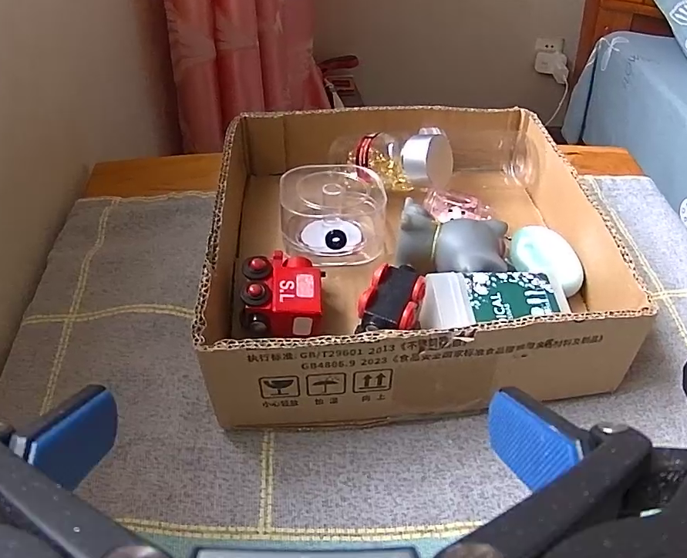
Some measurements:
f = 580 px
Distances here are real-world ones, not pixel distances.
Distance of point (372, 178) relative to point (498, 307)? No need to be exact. 146 millimetres
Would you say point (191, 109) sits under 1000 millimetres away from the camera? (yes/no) Yes
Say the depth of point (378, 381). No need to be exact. 298 millimetres
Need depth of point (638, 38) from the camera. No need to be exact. 1136 millimetres
